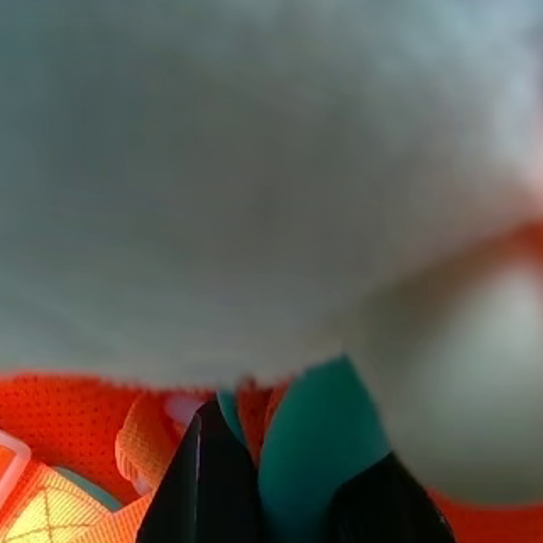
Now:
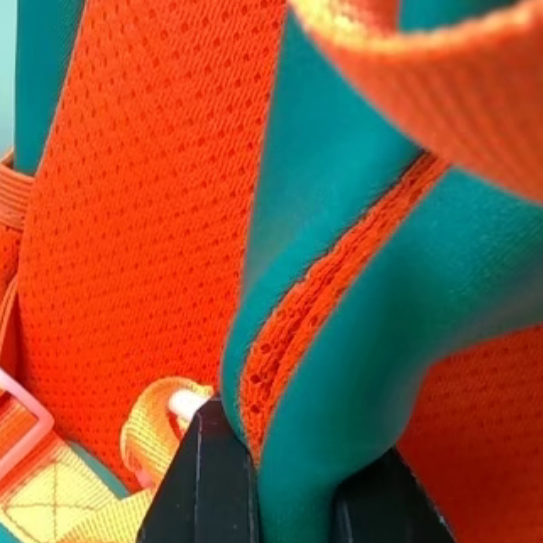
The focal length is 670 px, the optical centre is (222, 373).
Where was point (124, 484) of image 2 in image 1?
[117, 498]
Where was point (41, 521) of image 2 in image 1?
out of view
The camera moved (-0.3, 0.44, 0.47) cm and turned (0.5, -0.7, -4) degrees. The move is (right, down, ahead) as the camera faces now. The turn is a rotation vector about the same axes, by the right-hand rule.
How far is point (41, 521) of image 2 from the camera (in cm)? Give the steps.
Same point in image 1: out of view, so can't triangulate
Depth ≈ 14.2 cm
